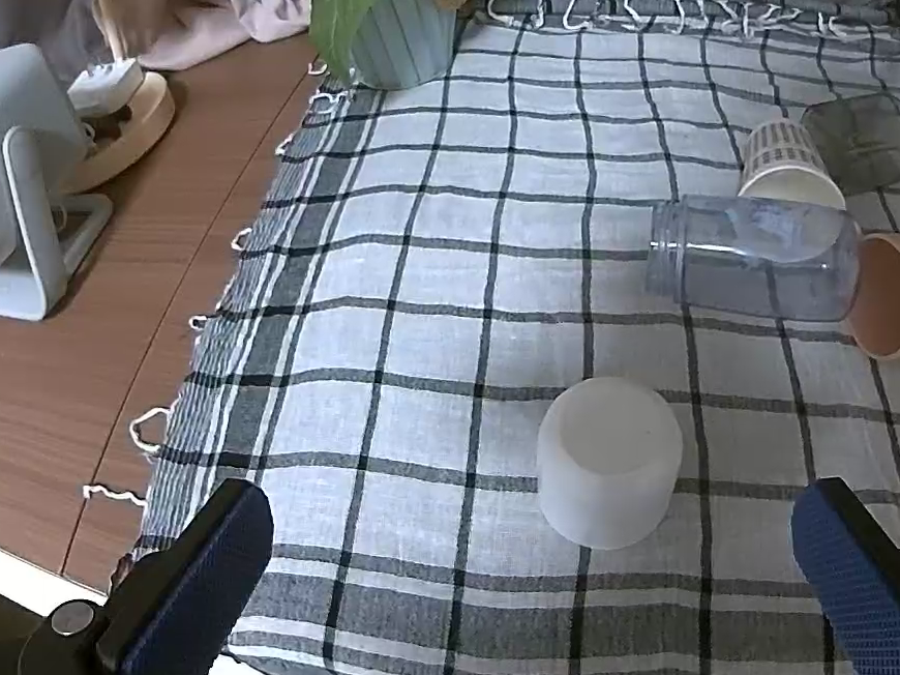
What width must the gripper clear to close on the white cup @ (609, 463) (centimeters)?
about 6.1 cm

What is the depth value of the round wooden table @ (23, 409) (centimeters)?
about 35.2 cm

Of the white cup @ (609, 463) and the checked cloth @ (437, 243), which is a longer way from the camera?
the checked cloth

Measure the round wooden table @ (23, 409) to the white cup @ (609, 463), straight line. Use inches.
about 16.4 in

